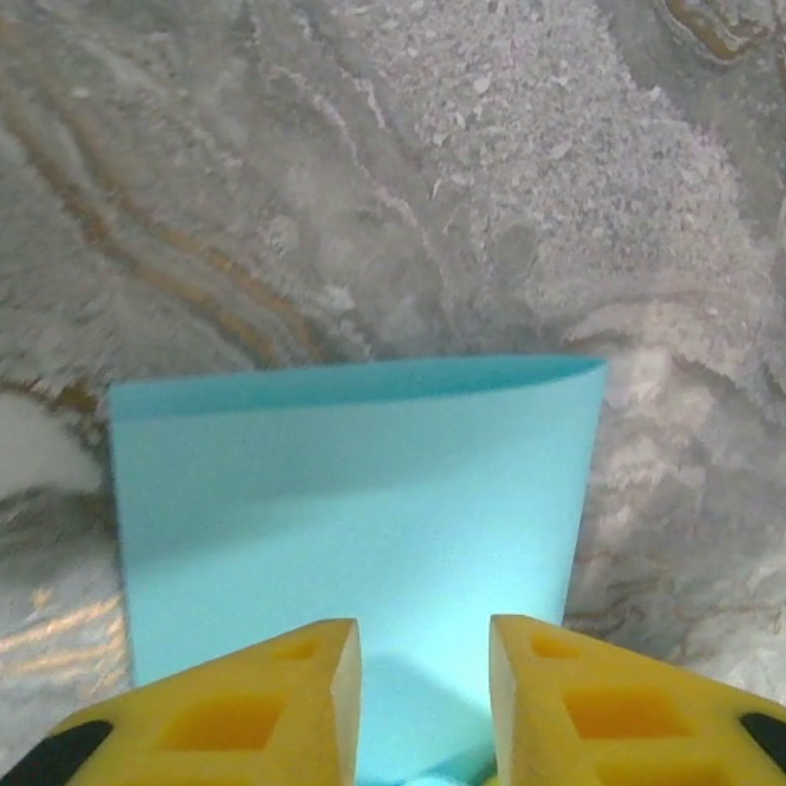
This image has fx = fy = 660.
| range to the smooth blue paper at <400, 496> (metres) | 0.13 |
